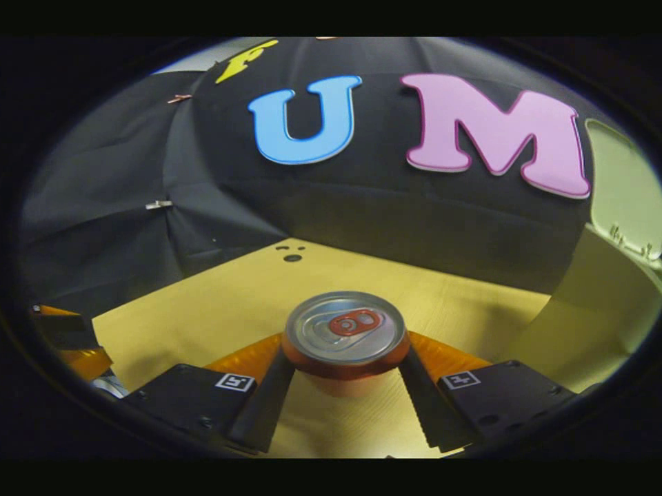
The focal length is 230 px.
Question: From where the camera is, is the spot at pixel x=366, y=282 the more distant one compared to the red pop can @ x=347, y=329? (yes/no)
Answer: Yes.

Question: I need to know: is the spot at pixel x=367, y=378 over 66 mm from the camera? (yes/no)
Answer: Yes.

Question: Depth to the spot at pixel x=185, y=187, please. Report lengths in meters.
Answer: 0.658 m.

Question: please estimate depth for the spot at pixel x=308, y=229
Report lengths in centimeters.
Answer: 69.0 cm.

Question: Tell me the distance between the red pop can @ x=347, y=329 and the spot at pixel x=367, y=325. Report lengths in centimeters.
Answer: 1.1 cm.

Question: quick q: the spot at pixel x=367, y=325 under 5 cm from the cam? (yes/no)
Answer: No.

